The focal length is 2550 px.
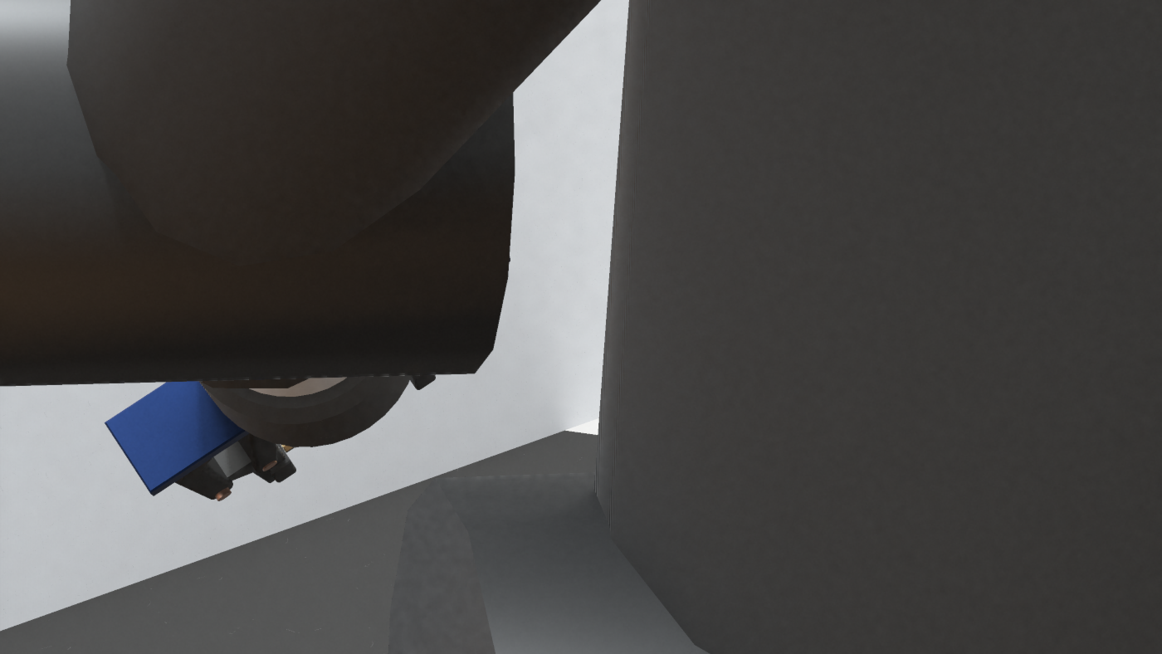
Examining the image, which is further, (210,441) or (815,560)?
(210,441)

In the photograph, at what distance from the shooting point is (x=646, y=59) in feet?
0.79

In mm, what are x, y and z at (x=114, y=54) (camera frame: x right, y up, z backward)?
(-76, 44, -413)

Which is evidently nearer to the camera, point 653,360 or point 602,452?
point 653,360

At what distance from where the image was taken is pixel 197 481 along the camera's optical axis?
0.68m

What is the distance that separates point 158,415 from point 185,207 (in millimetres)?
233

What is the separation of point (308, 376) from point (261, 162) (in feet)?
0.28

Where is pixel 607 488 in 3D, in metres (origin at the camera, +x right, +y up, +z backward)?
(0.003, -0.017, -0.264)

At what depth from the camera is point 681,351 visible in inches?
9.57

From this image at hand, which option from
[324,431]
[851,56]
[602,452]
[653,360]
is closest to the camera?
[851,56]

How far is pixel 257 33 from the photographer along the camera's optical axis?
0.37 m

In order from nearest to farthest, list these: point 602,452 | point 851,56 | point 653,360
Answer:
point 851,56 < point 653,360 < point 602,452

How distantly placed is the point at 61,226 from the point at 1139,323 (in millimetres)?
253

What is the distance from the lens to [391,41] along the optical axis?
0.36 m

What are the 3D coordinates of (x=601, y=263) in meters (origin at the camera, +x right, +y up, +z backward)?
(0.041, 0.127, -5.097)

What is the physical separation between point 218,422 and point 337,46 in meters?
0.30

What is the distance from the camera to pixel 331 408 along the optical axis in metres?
0.62

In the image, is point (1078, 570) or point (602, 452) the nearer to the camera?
point (1078, 570)

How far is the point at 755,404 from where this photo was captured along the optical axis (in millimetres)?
237

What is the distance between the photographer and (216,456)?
707 millimetres

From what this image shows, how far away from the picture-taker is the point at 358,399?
0.62m

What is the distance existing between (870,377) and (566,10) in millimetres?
145

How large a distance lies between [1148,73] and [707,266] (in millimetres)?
44
